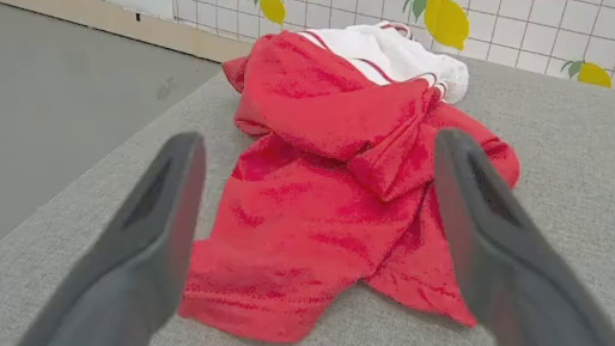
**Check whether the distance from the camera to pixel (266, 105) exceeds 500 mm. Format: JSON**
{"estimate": false}

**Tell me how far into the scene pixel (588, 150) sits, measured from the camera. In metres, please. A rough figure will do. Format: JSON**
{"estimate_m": 0.39}

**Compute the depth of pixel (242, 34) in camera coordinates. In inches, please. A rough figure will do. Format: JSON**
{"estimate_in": 47}

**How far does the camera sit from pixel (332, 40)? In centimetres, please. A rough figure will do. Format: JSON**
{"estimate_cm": 40}

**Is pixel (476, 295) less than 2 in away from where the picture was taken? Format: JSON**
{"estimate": false}

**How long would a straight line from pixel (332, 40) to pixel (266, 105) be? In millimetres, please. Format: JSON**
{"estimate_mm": 95}

